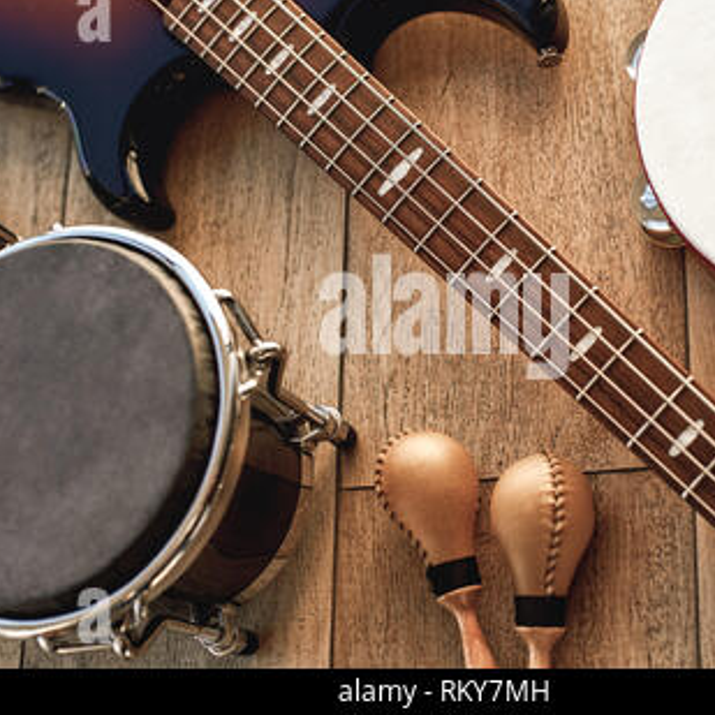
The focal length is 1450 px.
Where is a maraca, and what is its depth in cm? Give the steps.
Position in the image: (440, 524)
Edges: (413, 436), (484, 667)
Size in pixels = sqrt((484 - 413)**2 + (667 - 436)**2) = 242 px
Physical size ~ 14.0 cm
Distance = focal length * physical size / size in pixels = 1450 * 14.0 / 242 = 83.9 cm
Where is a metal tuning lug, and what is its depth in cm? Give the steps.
Position in the image: (274, 389)
Edges: (216, 292), (336, 445)
Size in pixels = sqrt((336 - 216)**2 + (445 - 292)**2) = 194 px
Physical size ~ 11.2 cm
Distance = focal length * physical size / size in pixels = 1450 * 11.2 / 194 = 83.7 cm
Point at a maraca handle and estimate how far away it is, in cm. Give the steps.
Position in the image: (470, 628)
Edges: (456, 591), (482, 667)
Size in pixels = sqrt((482 - 456)**2 + (667 - 591)**2) = 80 px
Physical size ~ 4.6 cm
Distance = focal length * physical size / size in pixels = 1450 * 4.6 / 80 = 83.4 cm
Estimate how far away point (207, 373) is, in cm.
75.8
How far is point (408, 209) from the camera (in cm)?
83.9
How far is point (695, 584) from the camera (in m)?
0.843
